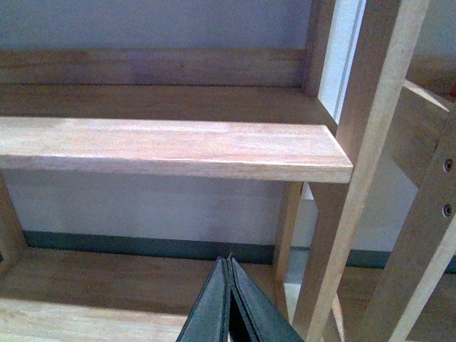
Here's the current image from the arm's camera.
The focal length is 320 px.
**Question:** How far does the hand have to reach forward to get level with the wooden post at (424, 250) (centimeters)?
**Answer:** 19

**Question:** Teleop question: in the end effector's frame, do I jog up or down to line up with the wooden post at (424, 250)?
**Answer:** down

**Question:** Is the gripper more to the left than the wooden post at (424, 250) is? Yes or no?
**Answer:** yes

